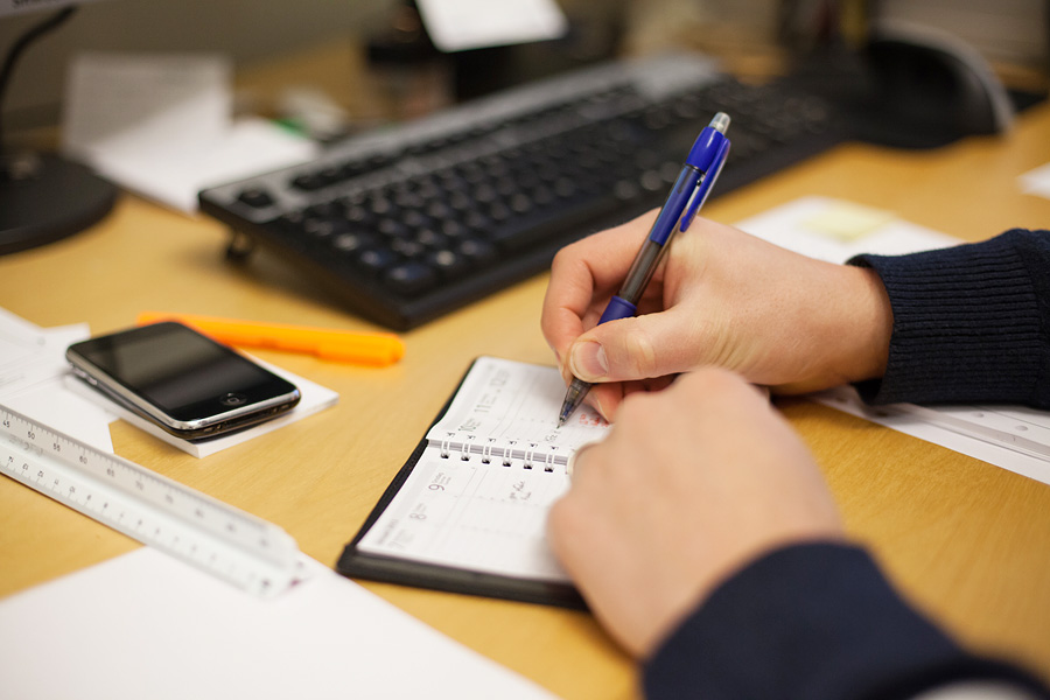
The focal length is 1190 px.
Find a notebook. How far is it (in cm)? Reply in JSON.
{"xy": [481, 492], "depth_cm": 46.8}
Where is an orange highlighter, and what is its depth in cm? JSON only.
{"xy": [294, 337], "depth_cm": 57.1}
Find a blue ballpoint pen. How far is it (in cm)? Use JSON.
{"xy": [663, 233], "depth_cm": 52.6}
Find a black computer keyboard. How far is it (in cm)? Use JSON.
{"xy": [508, 182], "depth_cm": 68.3}
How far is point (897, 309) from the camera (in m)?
0.539
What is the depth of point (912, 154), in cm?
86.7
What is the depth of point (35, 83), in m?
0.829
